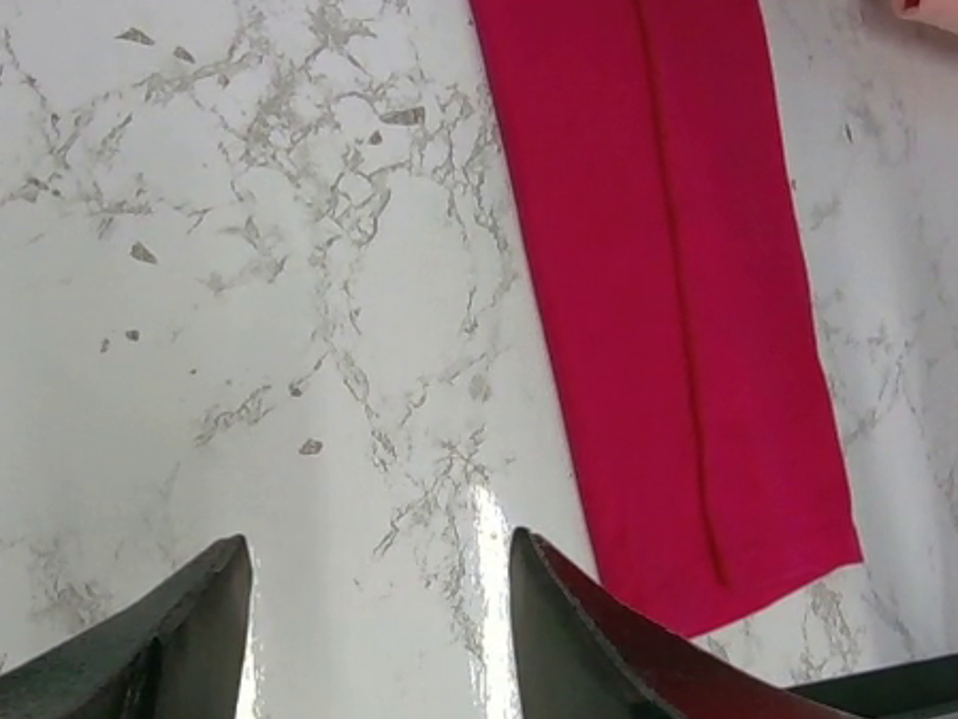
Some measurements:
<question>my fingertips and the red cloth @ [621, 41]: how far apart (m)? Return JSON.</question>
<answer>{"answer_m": 0.421}</answer>
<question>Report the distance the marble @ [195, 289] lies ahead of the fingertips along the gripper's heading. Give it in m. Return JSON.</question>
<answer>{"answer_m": 0.189}</answer>
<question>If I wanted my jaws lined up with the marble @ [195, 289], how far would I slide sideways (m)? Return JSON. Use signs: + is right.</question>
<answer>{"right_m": -0.076}</answer>
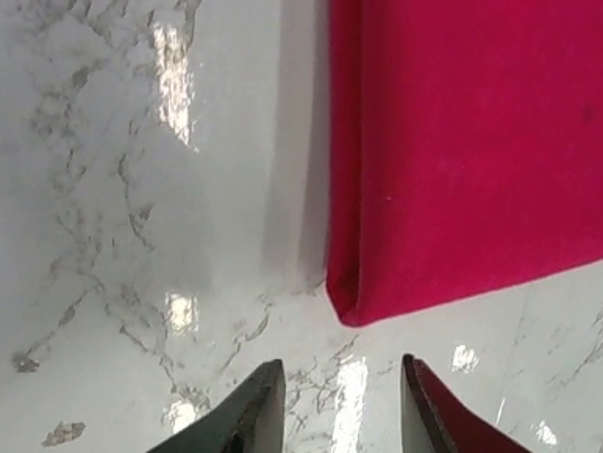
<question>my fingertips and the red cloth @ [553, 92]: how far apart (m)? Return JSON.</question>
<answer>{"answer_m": 0.104}</answer>
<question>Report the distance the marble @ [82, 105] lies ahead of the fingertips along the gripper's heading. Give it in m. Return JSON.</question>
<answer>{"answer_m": 0.033}</answer>
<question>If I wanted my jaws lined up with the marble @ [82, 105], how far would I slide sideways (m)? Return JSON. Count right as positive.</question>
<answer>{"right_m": -0.054}</answer>
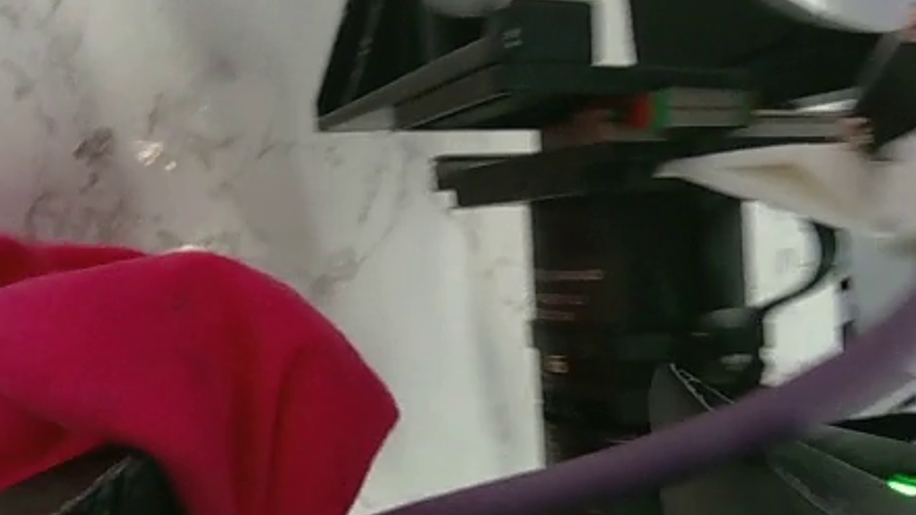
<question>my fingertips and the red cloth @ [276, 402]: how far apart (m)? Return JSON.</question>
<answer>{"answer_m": 0.045}</answer>
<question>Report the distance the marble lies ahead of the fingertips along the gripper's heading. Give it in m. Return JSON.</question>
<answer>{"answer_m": 0.145}</answer>
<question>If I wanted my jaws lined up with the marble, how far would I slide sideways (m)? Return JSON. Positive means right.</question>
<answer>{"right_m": -0.120}</answer>
